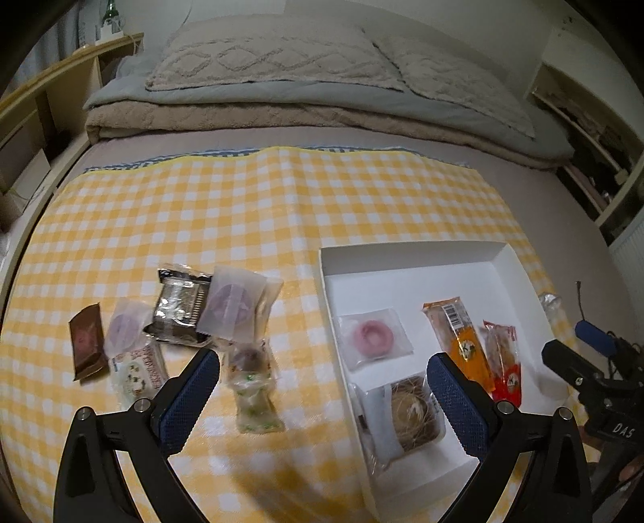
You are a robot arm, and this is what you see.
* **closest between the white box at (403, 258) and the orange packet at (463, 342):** The orange packet
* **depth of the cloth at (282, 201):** 35.9 cm
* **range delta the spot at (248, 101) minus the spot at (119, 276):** 16.0 cm
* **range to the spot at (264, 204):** 35.9 cm
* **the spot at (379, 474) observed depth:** 18.2 cm
